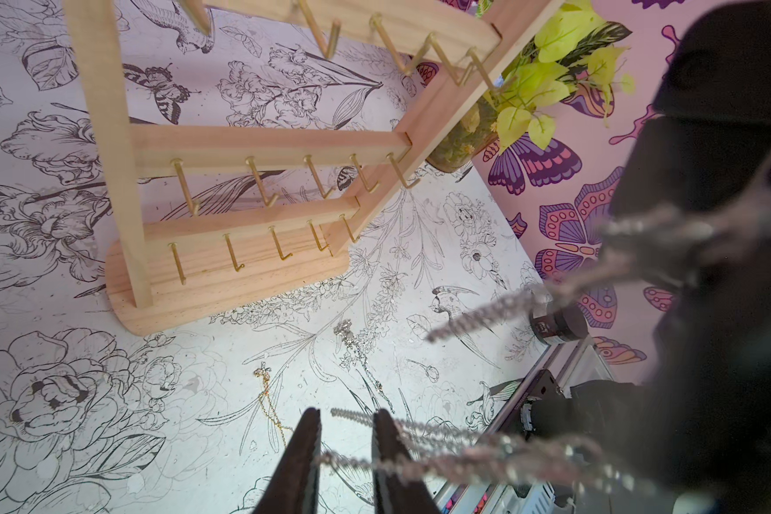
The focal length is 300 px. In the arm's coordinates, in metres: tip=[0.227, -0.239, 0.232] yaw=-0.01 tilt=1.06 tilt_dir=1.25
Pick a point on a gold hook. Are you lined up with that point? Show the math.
Gold hook: at (250, 159)
Going straight down, the gripper lands at: (231, 432)
Offset right in the picture ≈ -0.042 m (as if seen from straight overhead; perspective puts the point's pixel right of the landing spot)
Offset up in the picture ≈ 0.132 m
Picture right, in the arm's axes = (cos(yaw), sin(yaw)) = (cos(-0.01), sin(-0.01)) = (1.000, -0.010)
Picture up, in the arm's axes = (-sin(yaw), cos(yaw)) = (0.010, 1.000)
Move = offset right × picture right + offset up × picture up = -0.042 × (1.000, -0.010) + 0.132 × (0.010, 1.000) = (-0.041, 0.132) m
Goal = tip + move = (0.227, -0.239) + (-0.041, 0.132) = (0.186, -0.107) m
Distance to move = √((-0.041)² + 0.132²) = 0.138 m
Lined up (within 0.02 m)? 0.138 ≥ 0.02, so no
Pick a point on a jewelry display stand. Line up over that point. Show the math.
Jewelry display stand: at (165, 276)
Going straight down, the gripper lands at: (231, 432)
Offset right in the picture ≈ -0.083 m
Offset up in the picture ≈ 0.118 m
Picture right, in the arm's axes = (cos(yaw), sin(yaw)) = (cos(-0.01), sin(-0.01)) = (1.000, -0.010)
Picture up, in the arm's axes = (-sin(yaw), cos(yaw)) = (0.010, 1.000)
Move = offset right × picture right + offset up × picture up = -0.083 × (1.000, -0.010) + 0.118 × (0.010, 1.000) = (-0.082, 0.119) m
Goal = tip + move = (0.227, -0.239) + (-0.082, 0.119) = (0.145, -0.120) m
Distance to move = √((-0.082)² + 0.119²) = 0.145 m
Lined up before the move (within 0.02 m)? 0.145 ≥ 0.02, so no
